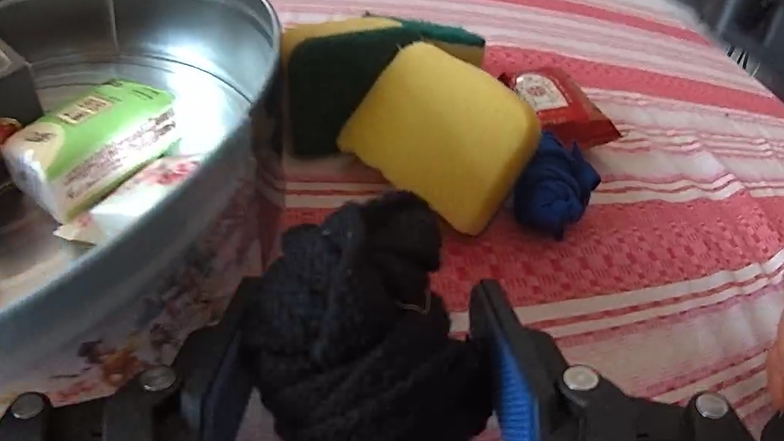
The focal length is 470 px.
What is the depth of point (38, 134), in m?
0.14
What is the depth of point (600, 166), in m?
0.23
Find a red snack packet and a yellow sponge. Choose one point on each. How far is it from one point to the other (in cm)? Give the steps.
Red snack packet: at (562, 106), depth ≈ 23.1 cm
Yellow sponge: at (414, 143), depth ≈ 18.1 cm
Offset in the image plane ≈ 8.8 cm
Depth offset = 23.1 − 18.1 = 5.0 cm
Distance = √(offset in the image plane² + depth offset²) = √(8.8² + 5.0²) = 10.1 cm
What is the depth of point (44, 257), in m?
0.14
